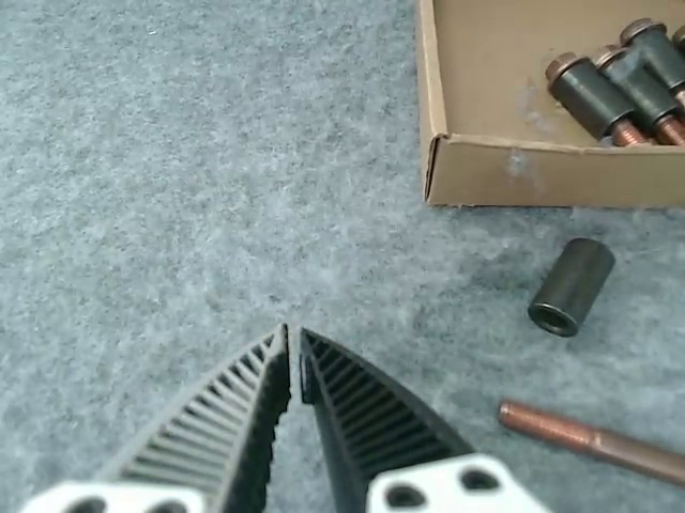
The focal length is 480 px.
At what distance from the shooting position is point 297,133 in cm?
22.1

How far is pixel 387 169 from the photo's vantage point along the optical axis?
0.681 ft

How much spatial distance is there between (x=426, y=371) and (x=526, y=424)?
1.37 inches

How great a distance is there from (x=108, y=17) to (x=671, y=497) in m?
0.335

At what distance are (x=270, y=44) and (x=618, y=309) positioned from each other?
0.202 metres

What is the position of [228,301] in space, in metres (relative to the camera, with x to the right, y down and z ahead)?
(-0.043, 0.017, 0.186)

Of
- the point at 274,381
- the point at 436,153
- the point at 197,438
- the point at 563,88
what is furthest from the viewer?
the point at 563,88

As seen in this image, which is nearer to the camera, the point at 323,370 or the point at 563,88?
the point at 323,370

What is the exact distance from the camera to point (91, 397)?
0.574 feet

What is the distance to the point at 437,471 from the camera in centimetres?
7.7

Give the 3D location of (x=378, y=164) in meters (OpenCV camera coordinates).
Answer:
(0.016, -0.041, 0.209)

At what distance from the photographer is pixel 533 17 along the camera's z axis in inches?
9.43

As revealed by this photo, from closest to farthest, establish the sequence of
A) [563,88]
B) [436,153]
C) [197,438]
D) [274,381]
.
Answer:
1. [197,438]
2. [274,381]
3. [436,153]
4. [563,88]

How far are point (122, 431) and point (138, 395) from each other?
0.041ft

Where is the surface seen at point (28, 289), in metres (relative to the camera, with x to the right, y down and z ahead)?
(-0.127, 0.012, 0.197)

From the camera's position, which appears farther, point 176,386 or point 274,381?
point 176,386

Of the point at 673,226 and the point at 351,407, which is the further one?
the point at 673,226

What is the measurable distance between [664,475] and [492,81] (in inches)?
6.64

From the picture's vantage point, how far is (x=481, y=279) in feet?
0.595

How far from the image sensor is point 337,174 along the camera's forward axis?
20.9 cm

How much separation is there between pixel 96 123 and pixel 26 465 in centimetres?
15.4

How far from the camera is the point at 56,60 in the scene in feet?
0.851

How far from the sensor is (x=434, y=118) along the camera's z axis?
164 mm
